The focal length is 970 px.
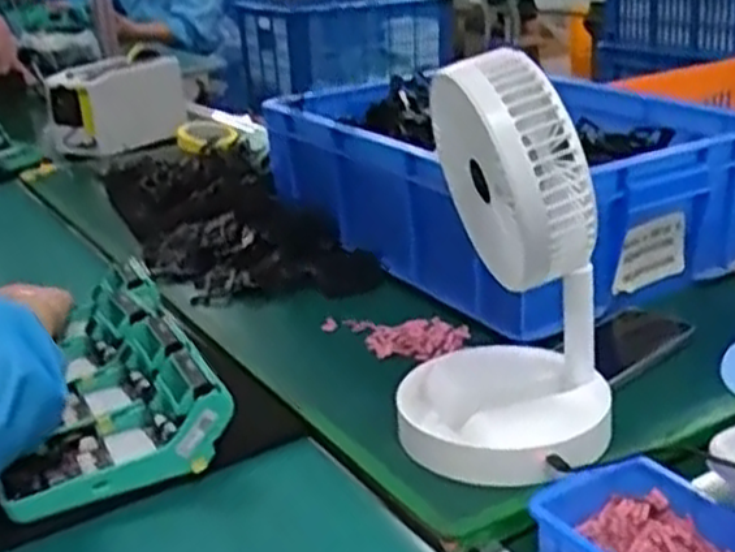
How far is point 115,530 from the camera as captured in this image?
0.690 meters

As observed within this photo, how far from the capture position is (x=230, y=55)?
2.563 m

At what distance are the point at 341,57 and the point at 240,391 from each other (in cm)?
197.5

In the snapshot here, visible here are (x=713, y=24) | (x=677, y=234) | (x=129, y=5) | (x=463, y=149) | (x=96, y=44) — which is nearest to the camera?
(x=463, y=149)

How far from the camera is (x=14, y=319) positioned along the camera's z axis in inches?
26.65

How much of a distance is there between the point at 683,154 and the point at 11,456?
1.938ft

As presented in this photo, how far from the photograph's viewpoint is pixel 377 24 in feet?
7.784

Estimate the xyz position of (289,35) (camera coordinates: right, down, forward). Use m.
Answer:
(-0.202, -0.622, 2.522)

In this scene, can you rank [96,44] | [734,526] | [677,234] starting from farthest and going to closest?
[96,44] > [677,234] > [734,526]

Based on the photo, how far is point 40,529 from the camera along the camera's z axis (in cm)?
68.3

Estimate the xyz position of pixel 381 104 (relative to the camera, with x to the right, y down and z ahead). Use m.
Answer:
(0.015, -0.181, 1.028)

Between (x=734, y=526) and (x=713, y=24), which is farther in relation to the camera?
(x=713, y=24)

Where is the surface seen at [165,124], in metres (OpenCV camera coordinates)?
(-0.335, -0.252, 1.622)

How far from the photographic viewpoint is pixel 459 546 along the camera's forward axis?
24.56 inches

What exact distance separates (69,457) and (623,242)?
48.4cm

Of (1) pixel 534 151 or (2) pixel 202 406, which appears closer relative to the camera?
(1) pixel 534 151

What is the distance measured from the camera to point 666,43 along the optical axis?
1.805 m

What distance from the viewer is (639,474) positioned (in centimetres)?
61.3

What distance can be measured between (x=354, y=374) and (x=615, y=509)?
33.4 centimetres

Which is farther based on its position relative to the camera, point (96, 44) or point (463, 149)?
point (96, 44)

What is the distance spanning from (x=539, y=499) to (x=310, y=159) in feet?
1.792

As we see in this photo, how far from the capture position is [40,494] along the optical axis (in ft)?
2.224

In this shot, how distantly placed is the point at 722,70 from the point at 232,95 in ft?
5.008
